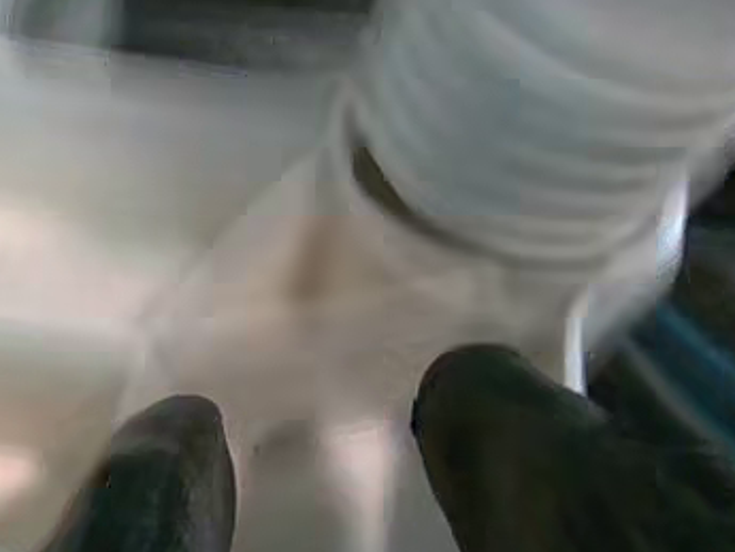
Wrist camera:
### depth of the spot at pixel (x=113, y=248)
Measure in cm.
Approx. 14.8 cm.

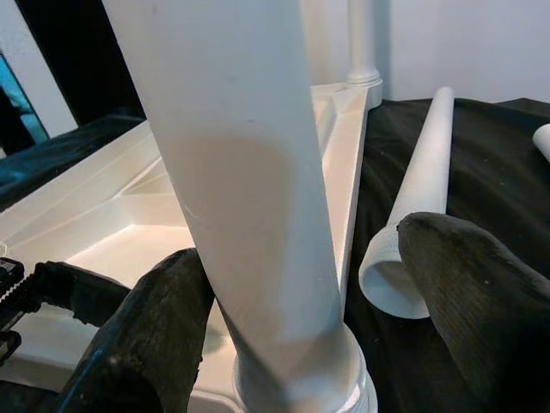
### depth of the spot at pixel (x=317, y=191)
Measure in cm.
Approx. 7.4 cm.

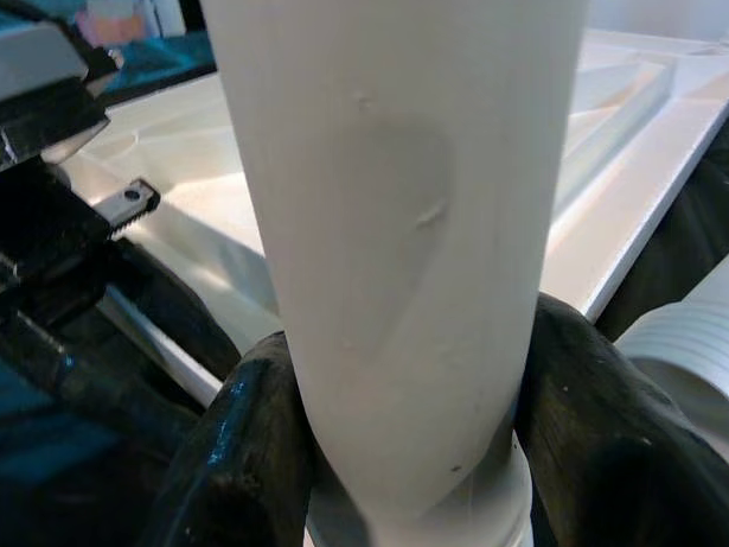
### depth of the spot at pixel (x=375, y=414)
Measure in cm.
Approx. 6.2 cm.

